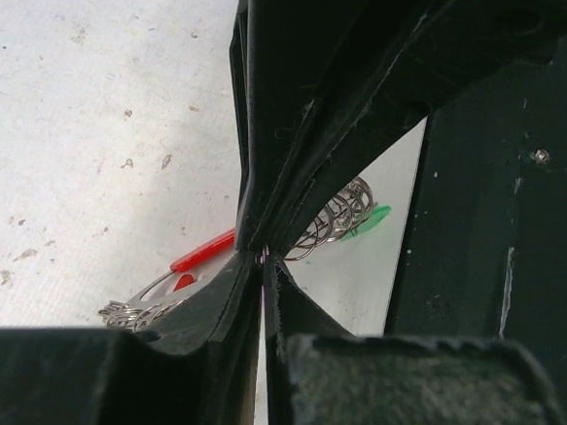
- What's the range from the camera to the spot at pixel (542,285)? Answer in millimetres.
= 258
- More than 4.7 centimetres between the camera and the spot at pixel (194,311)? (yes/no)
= yes
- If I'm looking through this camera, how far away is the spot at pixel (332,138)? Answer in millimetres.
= 108
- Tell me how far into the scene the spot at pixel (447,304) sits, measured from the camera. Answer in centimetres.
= 25.1
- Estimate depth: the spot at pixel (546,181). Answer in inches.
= 11.1
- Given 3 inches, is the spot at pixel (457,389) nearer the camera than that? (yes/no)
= yes
